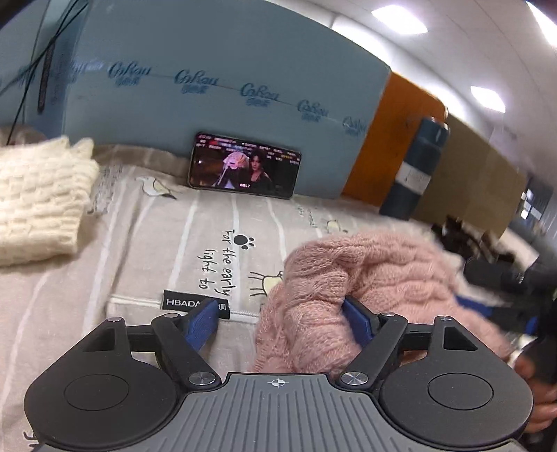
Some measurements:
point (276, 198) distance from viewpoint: 36.6 centimetres.
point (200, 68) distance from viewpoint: 24.8 centimetres.
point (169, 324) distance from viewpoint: 8.7 centimetres.
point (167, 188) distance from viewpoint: 26.8 centimetres.
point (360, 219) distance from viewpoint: 39.7 centimetres.
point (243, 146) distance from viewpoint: 31.9 centimetres.
